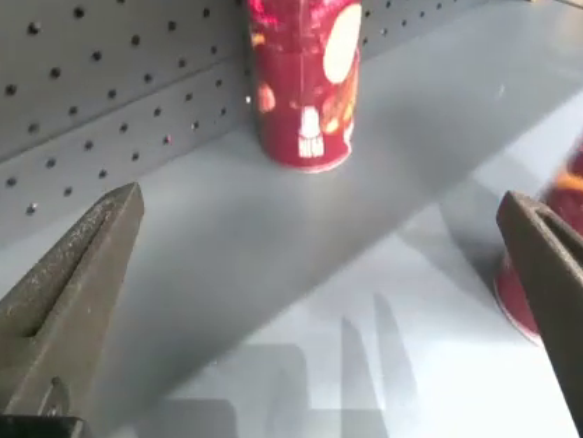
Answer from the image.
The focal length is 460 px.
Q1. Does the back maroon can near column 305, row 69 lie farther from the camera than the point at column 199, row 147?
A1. no

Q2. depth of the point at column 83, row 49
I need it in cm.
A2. The point at column 83, row 49 has a depth from the camera of 25.2 centimeters.

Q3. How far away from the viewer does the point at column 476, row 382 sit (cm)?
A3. The depth of the point at column 476, row 382 is 21.7 centimeters.

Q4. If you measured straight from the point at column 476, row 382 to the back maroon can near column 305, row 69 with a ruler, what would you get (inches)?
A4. The point at column 476, row 382 and the back maroon can near column 305, row 69 are 7.3 inches apart.

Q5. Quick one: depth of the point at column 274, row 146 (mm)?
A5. Along the camera's viewing axis, the point at column 274, row 146 is 311 millimeters out.

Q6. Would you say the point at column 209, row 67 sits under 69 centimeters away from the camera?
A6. yes

